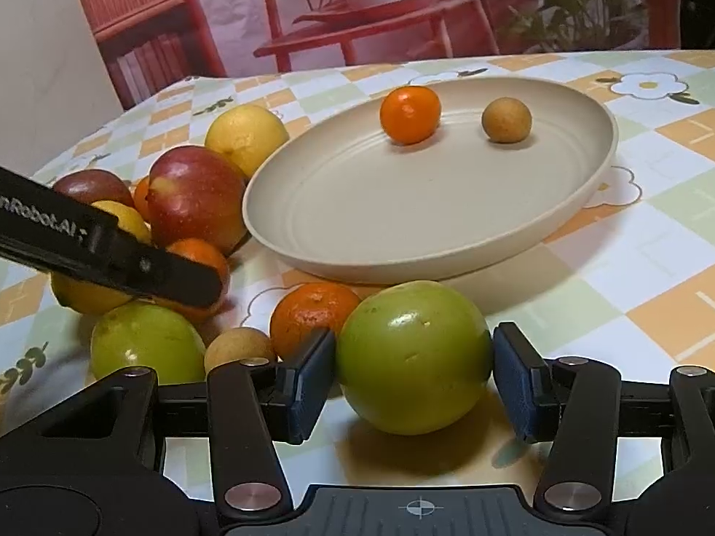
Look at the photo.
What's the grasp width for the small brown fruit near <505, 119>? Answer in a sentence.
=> A grasp on the small brown fruit near <505, 119> requires a jaw opening of about 29 mm.
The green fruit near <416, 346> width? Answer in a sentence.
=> In reality, the green fruit near <416, 346> is 40 mm wide.
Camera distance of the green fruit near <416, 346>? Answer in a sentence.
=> The green fruit near <416, 346> has a depth from the camera of 127 mm.
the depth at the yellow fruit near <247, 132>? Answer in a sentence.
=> The z-distance from the camera to the yellow fruit near <247, 132> is 315 mm.
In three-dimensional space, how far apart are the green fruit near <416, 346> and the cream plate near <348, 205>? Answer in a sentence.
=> The distance of the green fruit near <416, 346> from the cream plate near <348, 205> is about 175 mm.
